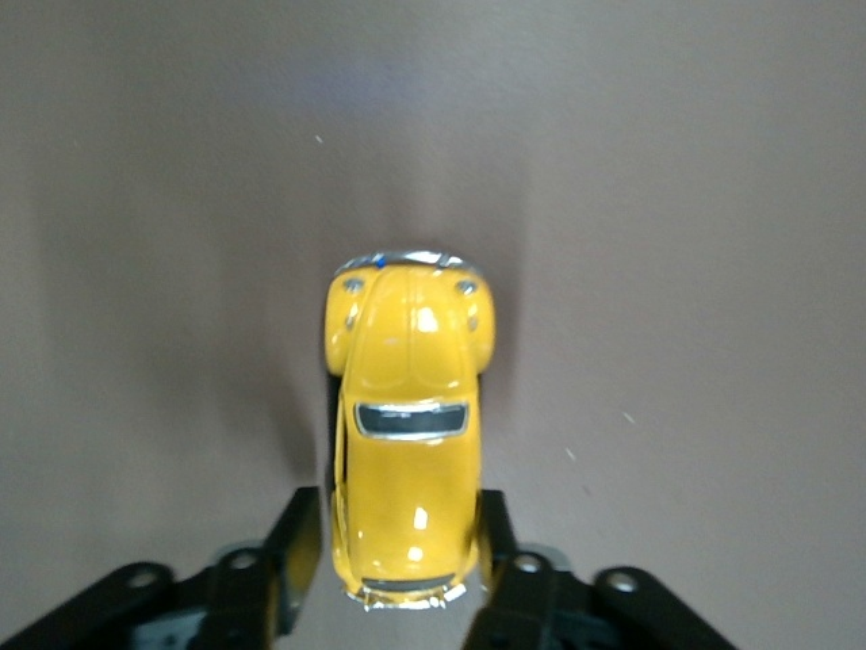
wrist-cam end effector alignment to the yellow beetle car seen at (x=410, y=328) = right: 0.4 centimetres, up: 6.3 centimetres
measured depth of the yellow beetle car seen at (x=410, y=328) = 13.1 centimetres
